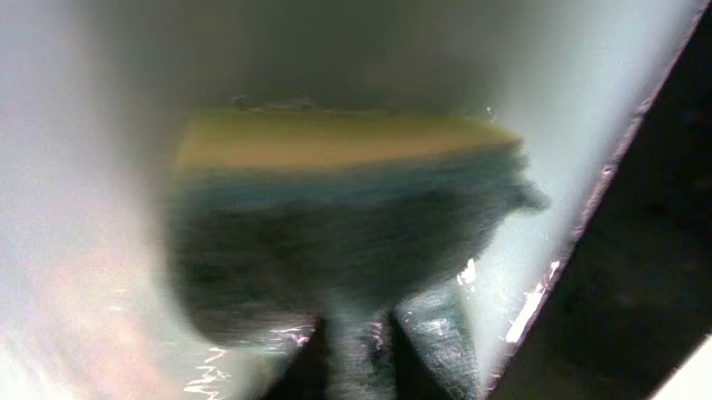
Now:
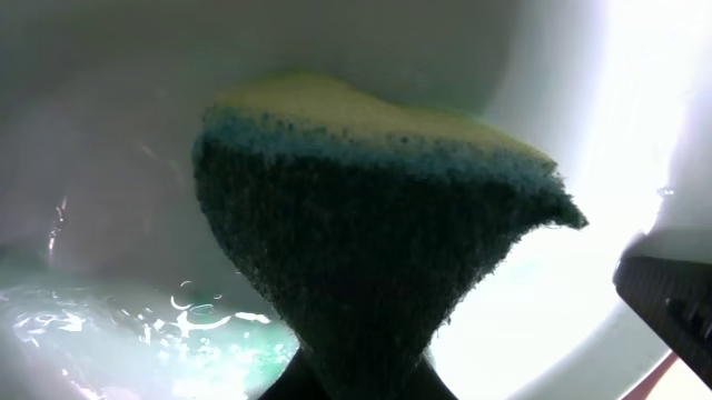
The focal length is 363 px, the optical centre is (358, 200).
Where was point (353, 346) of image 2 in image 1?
moved
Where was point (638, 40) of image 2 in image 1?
out of view
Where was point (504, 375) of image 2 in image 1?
out of view
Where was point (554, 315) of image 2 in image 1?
out of view
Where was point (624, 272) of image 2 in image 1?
out of view
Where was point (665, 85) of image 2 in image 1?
out of view
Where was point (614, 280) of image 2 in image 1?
out of view
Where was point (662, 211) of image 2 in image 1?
out of view
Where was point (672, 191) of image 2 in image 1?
out of view
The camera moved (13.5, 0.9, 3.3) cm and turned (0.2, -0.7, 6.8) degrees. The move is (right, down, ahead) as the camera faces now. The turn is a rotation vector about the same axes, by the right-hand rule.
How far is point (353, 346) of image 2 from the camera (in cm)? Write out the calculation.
In image 1: it moved, so can't triangulate
Depth by eye ~ 6.2 cm
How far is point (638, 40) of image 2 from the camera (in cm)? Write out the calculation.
In image 1: out of view, so can't triangulate
Depth by eye ~ 7.6 cm
